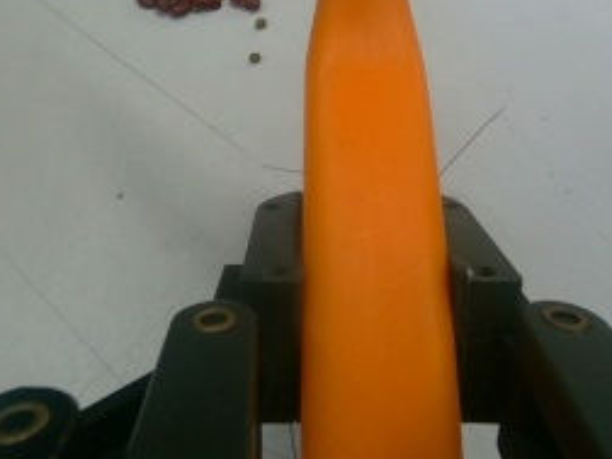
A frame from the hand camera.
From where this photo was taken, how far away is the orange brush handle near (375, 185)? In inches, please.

About 3.5in.

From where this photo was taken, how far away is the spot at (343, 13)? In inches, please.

About 4.3in.

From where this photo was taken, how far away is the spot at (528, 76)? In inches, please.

About 9.3in.

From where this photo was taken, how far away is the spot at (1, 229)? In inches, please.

About 7.9in.

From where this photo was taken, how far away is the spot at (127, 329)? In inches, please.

About 7.2in.

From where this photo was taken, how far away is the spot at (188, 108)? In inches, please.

About 9.0in.

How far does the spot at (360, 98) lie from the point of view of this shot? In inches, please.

About 3.8in.

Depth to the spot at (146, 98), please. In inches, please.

About 9.1in.

